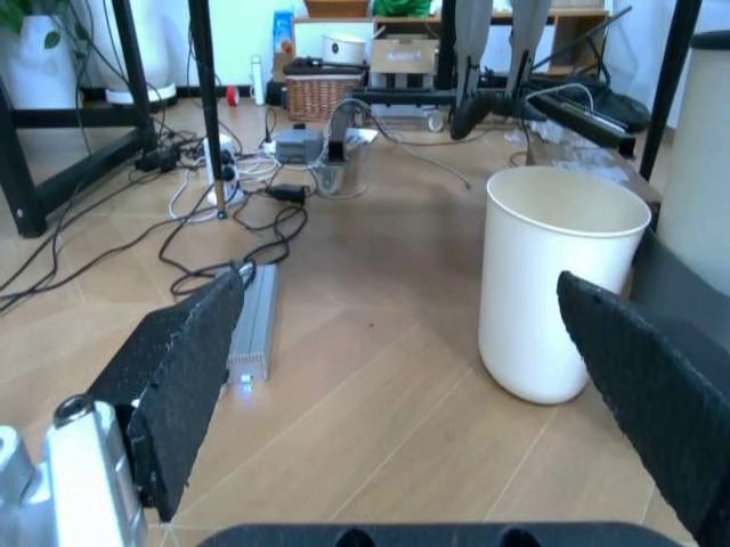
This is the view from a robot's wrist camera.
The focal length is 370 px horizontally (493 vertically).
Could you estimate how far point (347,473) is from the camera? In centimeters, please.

53.2 cm.

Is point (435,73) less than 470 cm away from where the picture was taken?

Yep.

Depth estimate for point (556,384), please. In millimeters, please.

567 mm.

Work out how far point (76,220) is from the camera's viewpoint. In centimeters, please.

115.5 cm.

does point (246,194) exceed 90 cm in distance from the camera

Yep.

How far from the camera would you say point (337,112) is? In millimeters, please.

1506 mm.

